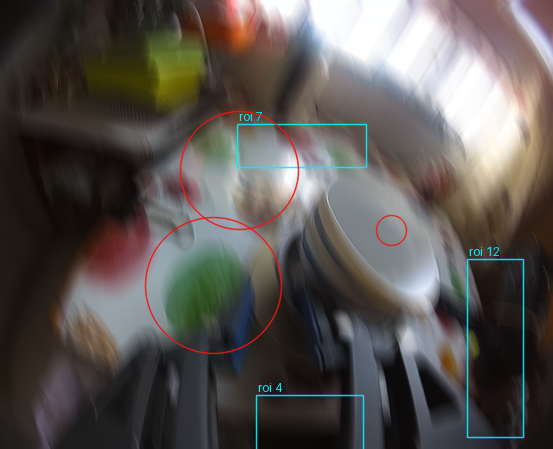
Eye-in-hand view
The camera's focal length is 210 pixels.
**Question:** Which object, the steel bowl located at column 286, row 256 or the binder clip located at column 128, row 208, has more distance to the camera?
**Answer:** the binder clip

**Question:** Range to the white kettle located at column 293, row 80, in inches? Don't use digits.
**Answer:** thirteen inches

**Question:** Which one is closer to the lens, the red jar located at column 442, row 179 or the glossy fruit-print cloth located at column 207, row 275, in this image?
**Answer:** the glossy fruit-print cloth

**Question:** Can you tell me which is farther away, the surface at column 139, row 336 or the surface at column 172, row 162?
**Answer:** the surface at column 172, row 162

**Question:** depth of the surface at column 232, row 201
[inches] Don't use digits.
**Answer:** ten inches

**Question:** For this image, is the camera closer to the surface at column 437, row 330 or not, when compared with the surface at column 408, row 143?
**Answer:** yes

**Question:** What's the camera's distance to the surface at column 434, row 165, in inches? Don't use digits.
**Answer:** twenty-six inches

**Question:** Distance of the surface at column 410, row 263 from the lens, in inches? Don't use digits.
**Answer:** six inches

